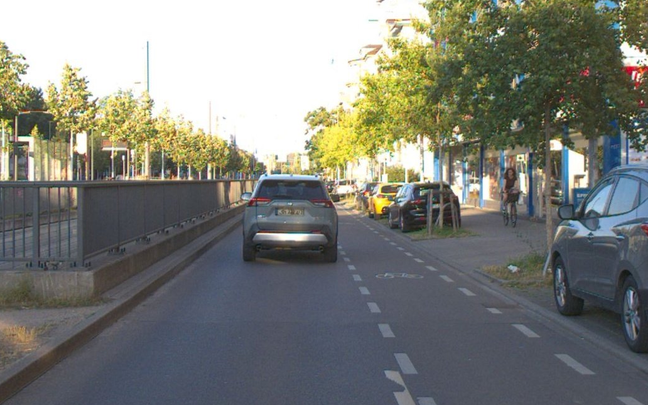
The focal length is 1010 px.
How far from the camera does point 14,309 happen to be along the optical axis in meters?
11.6

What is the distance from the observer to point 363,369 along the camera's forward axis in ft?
28.6

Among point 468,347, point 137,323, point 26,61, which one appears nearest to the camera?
point 468,347

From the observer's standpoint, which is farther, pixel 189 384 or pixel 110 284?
pixel 110 284

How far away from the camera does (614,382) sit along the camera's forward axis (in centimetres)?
812

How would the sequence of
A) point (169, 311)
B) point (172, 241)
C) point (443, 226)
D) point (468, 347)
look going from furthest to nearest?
1. point (443, 226)
2. point (172, 241)
3. point (169, 311)
4. point (468, 347)

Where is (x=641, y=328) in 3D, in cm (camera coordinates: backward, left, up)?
(-937, -292, -110)

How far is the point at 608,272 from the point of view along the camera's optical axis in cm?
1019

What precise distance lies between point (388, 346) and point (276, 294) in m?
4.71

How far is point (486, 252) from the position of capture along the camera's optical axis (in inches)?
855

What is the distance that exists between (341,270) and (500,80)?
459 centimetres

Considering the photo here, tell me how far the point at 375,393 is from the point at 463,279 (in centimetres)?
940

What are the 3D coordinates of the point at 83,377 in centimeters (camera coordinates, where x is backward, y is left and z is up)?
(-817, 193, -134)

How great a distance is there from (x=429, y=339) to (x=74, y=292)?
4.36m

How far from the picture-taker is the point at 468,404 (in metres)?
7.31

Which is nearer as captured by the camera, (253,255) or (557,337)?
(557,337)

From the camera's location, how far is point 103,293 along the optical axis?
1231cm

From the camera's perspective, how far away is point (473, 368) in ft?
28.7

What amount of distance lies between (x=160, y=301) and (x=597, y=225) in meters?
5.80

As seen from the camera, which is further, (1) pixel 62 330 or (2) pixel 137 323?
(2) pixel 137 323

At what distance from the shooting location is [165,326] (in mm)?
11174

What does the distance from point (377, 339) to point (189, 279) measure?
21.6 feet

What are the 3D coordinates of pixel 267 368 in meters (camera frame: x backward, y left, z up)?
(-8.79, 0.49, -1.36)
